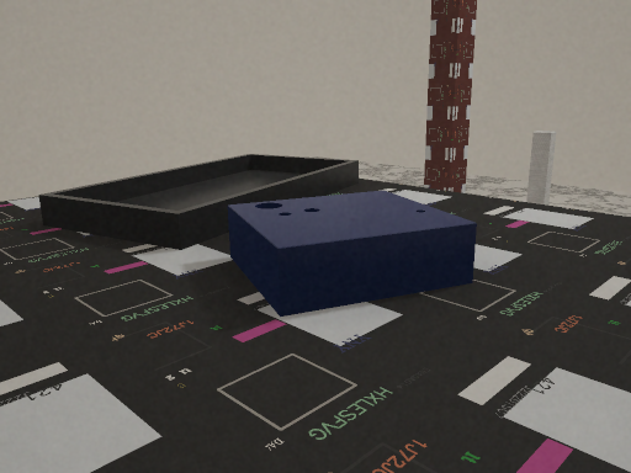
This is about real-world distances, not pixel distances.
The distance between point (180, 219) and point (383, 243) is 19.2 centimeters.
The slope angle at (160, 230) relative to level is 90 degrees.
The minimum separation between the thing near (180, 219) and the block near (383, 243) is 4.9 centimeters.
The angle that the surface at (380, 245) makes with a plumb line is 0 degrees.
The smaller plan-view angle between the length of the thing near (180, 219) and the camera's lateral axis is 60 degrees.
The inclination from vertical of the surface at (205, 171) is 1 degree.
